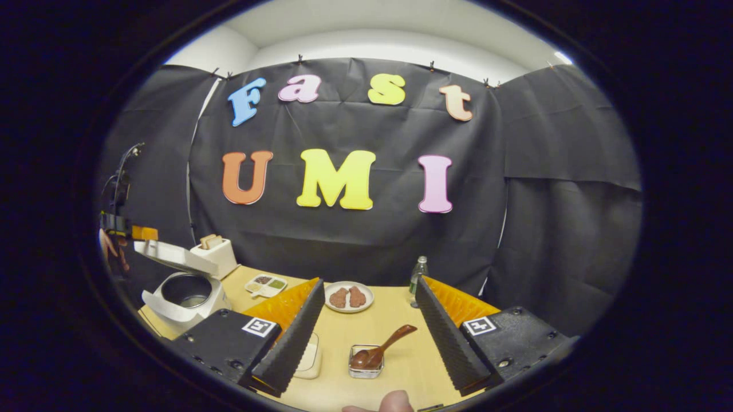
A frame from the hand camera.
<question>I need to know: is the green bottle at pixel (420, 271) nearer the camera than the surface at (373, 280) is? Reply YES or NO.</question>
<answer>YES</answer>
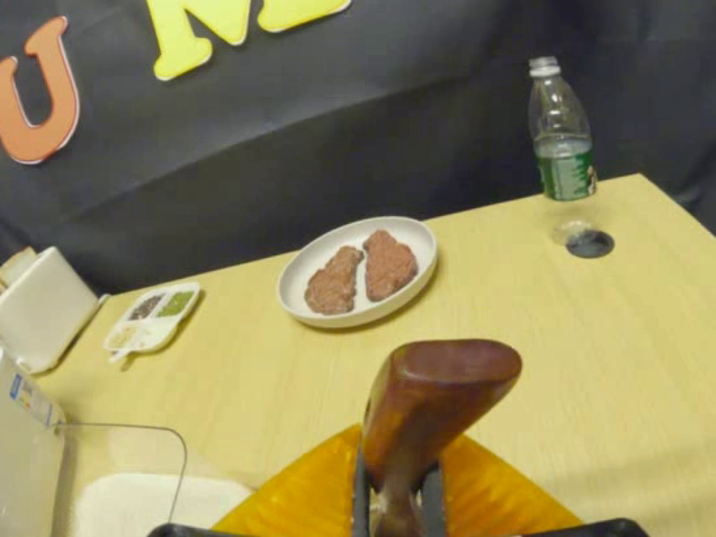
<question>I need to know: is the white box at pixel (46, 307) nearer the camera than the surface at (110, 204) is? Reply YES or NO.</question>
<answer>YES</answer>
